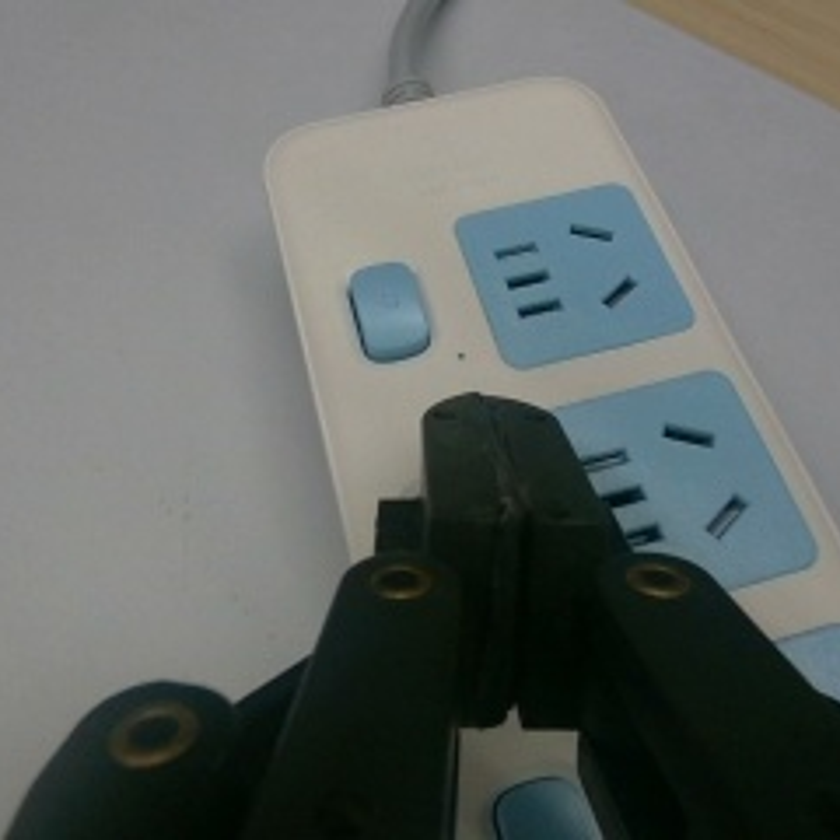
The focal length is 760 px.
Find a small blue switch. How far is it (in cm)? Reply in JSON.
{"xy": [386, 306], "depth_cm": 12.8}
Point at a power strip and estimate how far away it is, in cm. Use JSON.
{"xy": [484, 260], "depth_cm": 13.4}
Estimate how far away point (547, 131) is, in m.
0.149
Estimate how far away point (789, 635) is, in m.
0.102
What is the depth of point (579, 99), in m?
0.153
